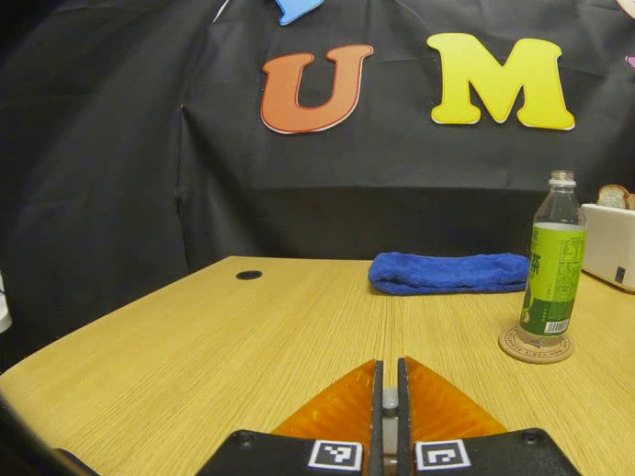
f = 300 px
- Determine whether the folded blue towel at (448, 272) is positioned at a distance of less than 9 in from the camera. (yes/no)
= No.
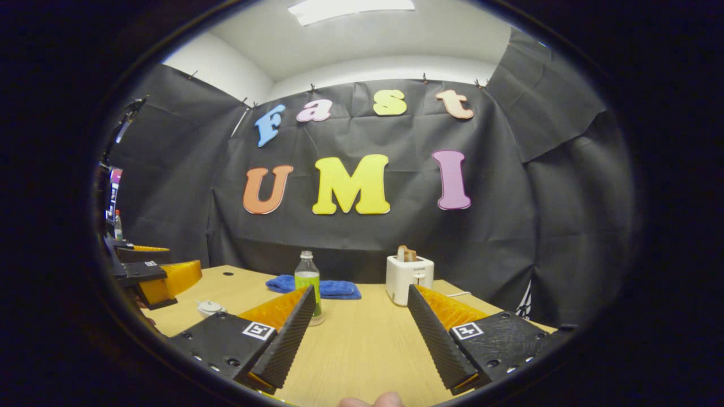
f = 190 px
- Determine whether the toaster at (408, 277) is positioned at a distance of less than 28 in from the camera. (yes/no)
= Yes.
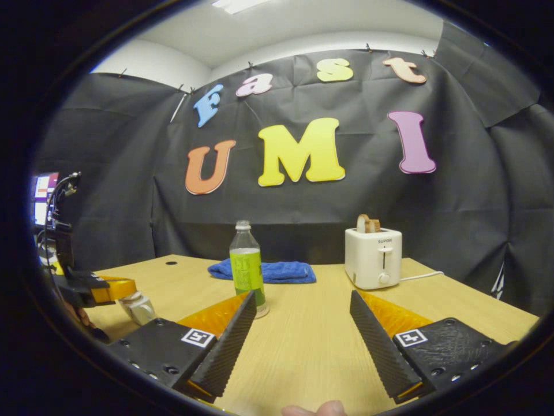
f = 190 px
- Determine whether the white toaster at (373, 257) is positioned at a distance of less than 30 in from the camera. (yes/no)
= Yes.
